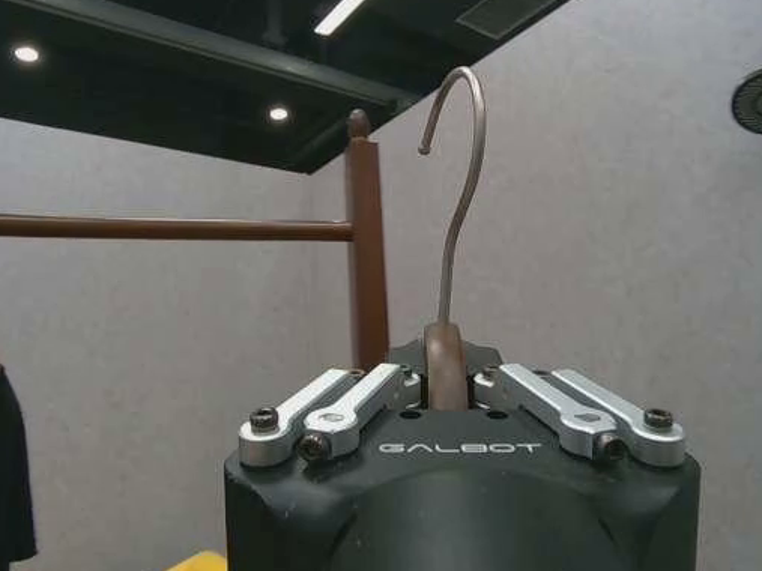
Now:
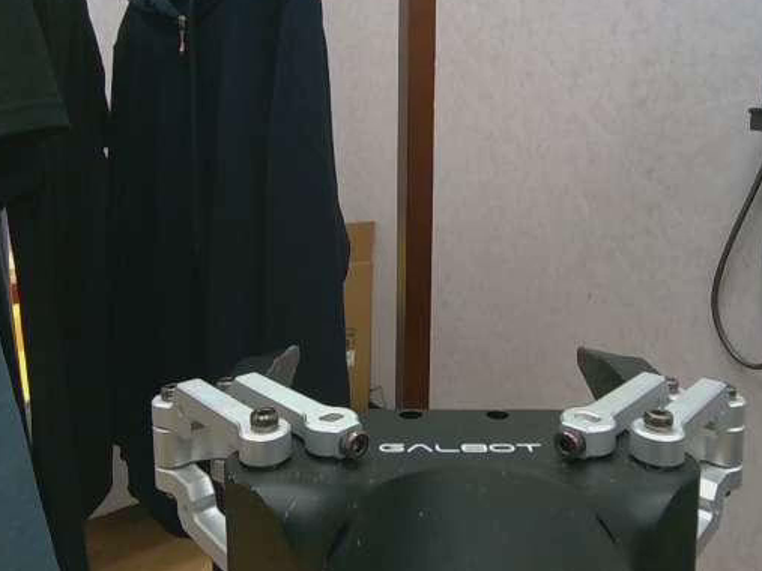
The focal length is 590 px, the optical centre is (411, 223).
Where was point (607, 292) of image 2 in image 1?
out of view
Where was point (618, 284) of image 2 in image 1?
out of view
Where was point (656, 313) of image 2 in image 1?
out of view
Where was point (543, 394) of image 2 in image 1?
out of view
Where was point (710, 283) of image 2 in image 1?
out of view
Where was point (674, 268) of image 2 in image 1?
out of view
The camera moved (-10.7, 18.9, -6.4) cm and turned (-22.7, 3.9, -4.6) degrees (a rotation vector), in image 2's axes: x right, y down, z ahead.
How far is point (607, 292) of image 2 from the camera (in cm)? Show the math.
In image 1: out of view, so can't triangulate
Estimated depth ≈ 147.8 cm
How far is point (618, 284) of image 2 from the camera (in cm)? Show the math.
In image 1: out of view, so can't triangulate
Estimated depth ≈ 145.5 cm
